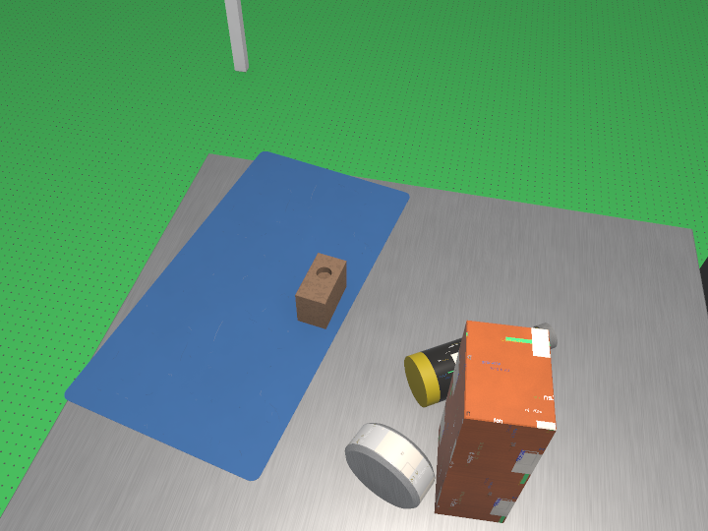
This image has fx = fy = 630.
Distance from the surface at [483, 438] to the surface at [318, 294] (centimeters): 29.5
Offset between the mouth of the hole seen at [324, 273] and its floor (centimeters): 1.0
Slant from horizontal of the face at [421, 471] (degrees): 49
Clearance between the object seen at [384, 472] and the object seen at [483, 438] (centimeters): 0.5
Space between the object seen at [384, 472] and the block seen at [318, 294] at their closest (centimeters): 15.4
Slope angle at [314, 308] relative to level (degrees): 90
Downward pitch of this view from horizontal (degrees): 50
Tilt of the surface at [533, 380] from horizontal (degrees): 0
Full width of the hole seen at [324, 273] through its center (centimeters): 1.8
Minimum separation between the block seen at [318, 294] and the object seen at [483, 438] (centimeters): 17.7
